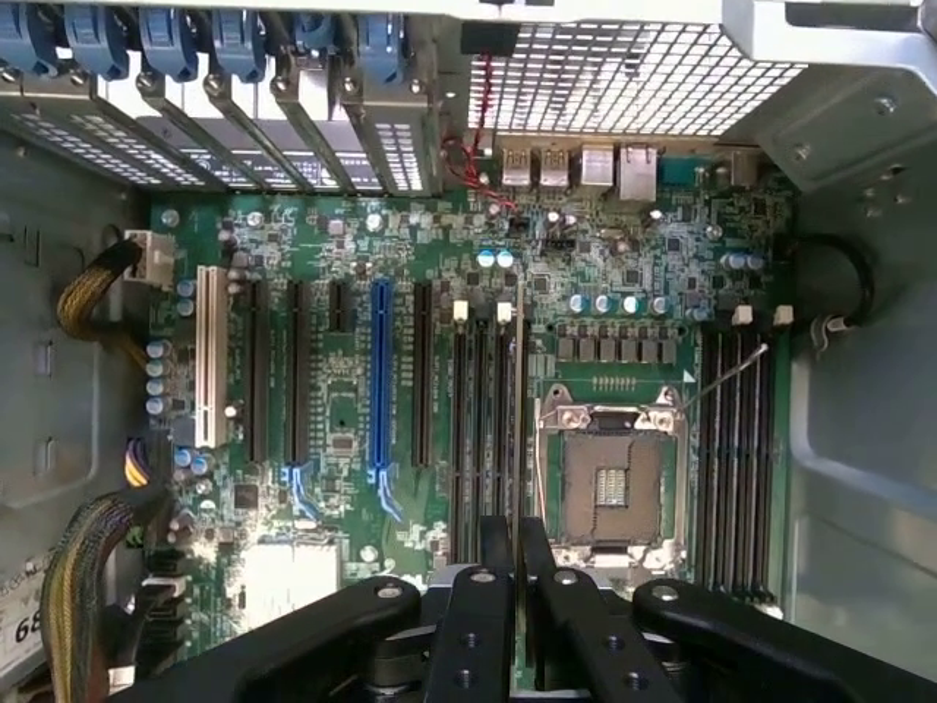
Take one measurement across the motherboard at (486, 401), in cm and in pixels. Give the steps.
Real size ≈ 31.9 cm
Edges: (151, 427), (786, 379)
Size in pixels = sqrt((786 - 151)^2 + (427 - 379)^2) = 637 px
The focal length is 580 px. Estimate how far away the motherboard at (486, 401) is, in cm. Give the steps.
Distance = focal length * real size / size in pixels = 580 * 31.9 / 637 = 29.0 cm
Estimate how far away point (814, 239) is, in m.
0.266
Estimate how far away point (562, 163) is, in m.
0.270
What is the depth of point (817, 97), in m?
0.191
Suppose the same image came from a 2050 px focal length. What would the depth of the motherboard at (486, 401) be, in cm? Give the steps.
Distance = focal length * real size / size in pixels = 2050 * 31.9 / 637 = 102.7 cm
